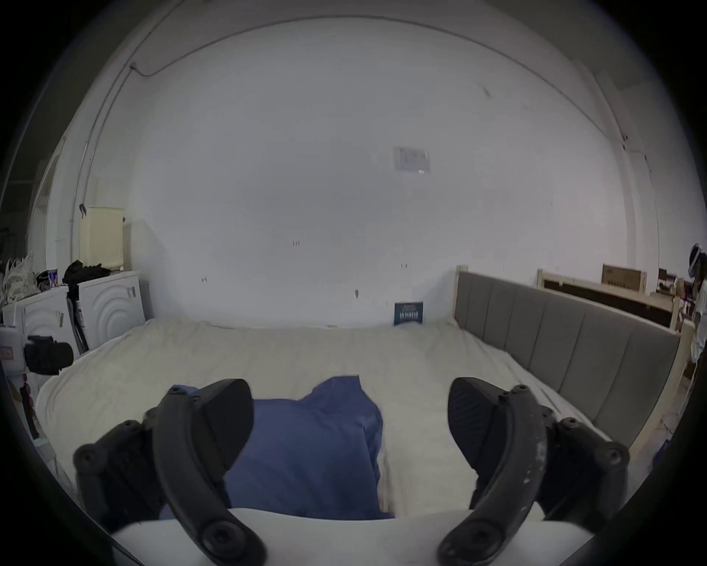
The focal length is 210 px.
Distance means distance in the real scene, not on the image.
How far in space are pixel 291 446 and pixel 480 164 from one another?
166.7cm

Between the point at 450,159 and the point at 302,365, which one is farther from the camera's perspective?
the point at 450,159

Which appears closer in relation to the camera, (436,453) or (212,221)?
(436,453)

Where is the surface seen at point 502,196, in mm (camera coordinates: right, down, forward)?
(1018, -594, 1113)

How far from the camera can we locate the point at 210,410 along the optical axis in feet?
0.187

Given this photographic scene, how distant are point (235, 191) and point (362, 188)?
29.78 inches

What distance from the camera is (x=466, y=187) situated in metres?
1.101

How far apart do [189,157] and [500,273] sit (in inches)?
90.35

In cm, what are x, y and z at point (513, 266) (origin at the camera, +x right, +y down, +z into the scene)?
(112.0, -12.0, 118.9)

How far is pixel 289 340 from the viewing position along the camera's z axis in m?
0.923

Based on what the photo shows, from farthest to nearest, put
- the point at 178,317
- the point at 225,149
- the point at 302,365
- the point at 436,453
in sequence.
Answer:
the point at 178,317 > the point at 225,149 > the point at 302,365 > the point at 436,453

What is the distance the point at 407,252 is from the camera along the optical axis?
1.149 m

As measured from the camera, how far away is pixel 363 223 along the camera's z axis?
1115 millimetres

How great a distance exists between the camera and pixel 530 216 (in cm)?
113.6

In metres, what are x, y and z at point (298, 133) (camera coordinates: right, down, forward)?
(-0.327, -0.889, 1.012)

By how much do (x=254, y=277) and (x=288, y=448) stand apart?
3.208 ft

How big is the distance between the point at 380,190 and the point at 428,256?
1.531 ft

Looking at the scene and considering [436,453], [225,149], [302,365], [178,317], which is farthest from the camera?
[178,317]

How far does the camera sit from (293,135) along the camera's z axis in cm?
101.1

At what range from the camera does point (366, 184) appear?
1082mm

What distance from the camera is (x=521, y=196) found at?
1.114 meters

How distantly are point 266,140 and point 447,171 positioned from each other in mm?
1122

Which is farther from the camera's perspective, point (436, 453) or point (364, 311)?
point (364, 311)
